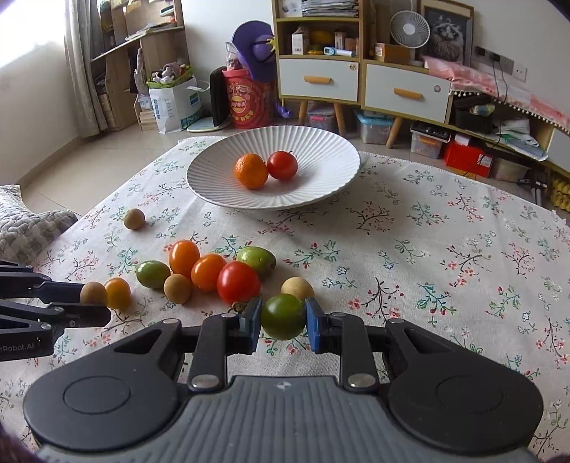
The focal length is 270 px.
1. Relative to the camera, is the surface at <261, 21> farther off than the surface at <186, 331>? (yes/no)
yes
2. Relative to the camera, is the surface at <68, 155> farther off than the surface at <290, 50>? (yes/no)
yes
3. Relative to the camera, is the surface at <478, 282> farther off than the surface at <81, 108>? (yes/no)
no
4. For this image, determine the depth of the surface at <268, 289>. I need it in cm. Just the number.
22.0
